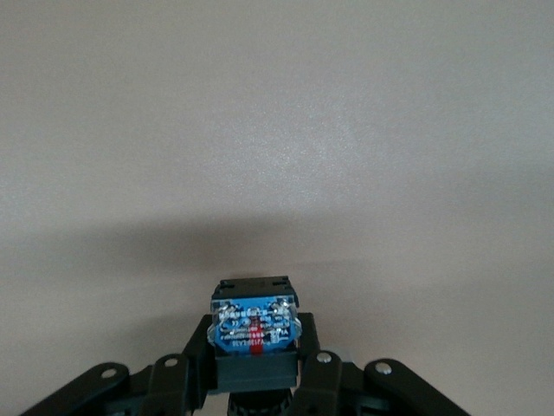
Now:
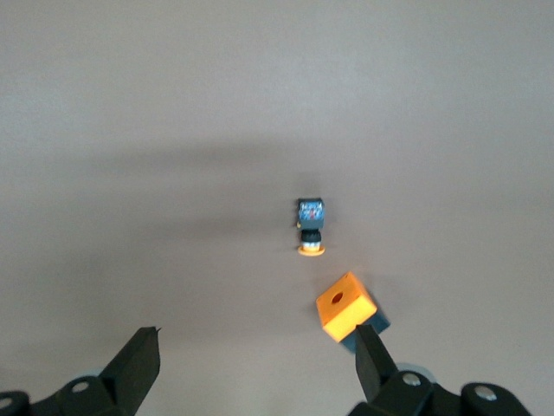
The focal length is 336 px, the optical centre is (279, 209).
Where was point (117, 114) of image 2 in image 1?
out of view
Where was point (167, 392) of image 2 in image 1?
out of view
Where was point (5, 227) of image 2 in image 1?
out of view
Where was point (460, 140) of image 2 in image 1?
out of view
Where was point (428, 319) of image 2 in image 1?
out of view
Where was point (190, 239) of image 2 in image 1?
out of view
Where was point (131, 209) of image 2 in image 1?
out of view
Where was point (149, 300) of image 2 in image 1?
out of view
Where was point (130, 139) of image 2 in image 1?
out of view
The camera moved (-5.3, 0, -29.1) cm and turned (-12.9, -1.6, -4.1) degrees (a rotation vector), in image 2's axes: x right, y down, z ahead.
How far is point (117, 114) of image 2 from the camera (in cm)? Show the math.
Same point in image 1: out of view, so can't triangulate
Depth by eye ≈ 44.8 cm
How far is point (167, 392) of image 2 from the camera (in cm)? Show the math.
Same point in image 1: out of view, so can't triangulate
Depth by eye ≈ 57.1 cm
